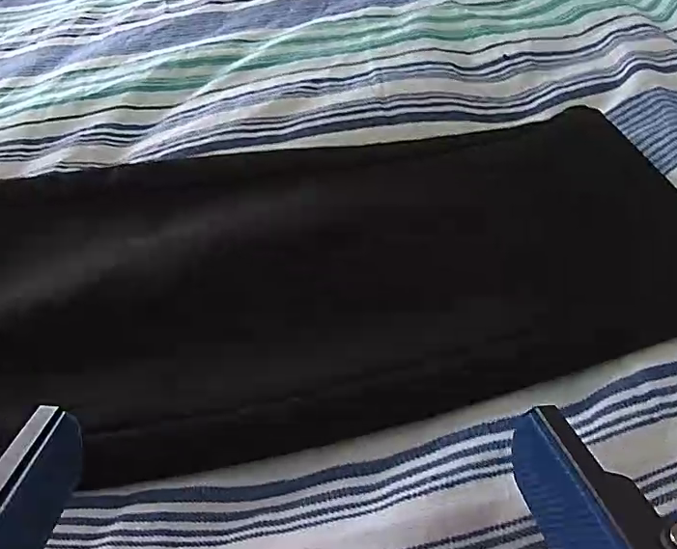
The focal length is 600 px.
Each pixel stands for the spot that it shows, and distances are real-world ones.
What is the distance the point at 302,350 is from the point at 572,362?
0.251ft

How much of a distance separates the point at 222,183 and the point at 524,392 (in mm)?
142

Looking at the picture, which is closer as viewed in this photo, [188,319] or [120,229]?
[188,319]

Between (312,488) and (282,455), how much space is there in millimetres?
13

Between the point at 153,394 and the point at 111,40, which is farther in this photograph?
the point at 111,40

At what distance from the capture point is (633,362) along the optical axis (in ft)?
0.512

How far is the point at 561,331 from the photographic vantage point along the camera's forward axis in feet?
0.546

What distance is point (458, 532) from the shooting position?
0.130 metres

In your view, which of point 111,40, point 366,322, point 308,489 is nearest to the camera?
point 308,489

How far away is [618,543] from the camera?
2.87 inches

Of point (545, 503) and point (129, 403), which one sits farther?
point (129, 403)

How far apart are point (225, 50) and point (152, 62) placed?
0.048 m

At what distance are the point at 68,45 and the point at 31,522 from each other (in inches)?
15.75

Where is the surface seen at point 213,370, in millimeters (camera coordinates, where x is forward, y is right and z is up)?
(165, -35, -27)

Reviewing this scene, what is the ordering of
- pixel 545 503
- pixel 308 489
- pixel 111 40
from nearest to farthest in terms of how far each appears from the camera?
pixel 545 503, pixel 308 489, pixel 111 40

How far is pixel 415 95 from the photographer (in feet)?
0.923

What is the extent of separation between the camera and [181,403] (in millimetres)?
156

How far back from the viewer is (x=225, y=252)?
7.79 inches

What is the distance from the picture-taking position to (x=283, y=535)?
134 millimetres

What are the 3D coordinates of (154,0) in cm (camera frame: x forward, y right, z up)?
(43.8, -14.8, 22.5)

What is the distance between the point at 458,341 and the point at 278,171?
0.109m

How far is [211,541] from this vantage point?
133mm

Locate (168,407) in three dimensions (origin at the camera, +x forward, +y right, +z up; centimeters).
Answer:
(15.5, -4.5, -3.6)
